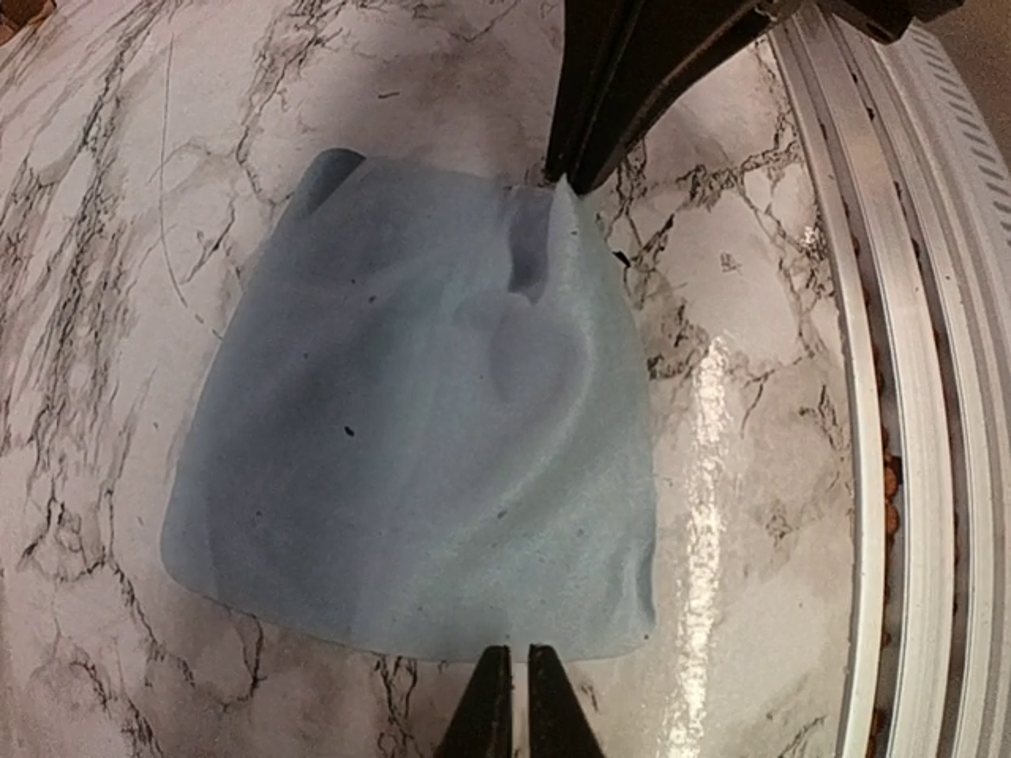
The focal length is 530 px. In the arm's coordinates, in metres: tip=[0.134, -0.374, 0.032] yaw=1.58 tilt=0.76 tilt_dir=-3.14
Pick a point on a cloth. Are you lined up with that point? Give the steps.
Cloth: at (419, 411)
Going straight down, the gripper lands at: (520, 650)
Gap right in the image ~ -0.025 m
Gap up in the image ~ 0.058 m
Image right, in the arm's axes = (cos(yaw), sin(yaw)) = (cos(1.58), sin(1.58)) = (-0.009, 1.000)
Image up, in the arm's axes = (-sin(yaw), cos(yaw)) = (-1.000, -0.009)
Move = gap right * image right + gap up * image up = -0.025 * (-0.009, 1.000) + 0.058 * (-1.000, -0.009) = (-0.058, -0.026) m
New position = tip + move = (0.134, -0.374) + (-0.058, -0.026) = (0.076, -0.400) m
Distance to move = sqrt((-0.058)**2 + (-0.026)**2) = 0.064 m
Lined up (within 0.02 m)? 0.064 >= 0.02, so no
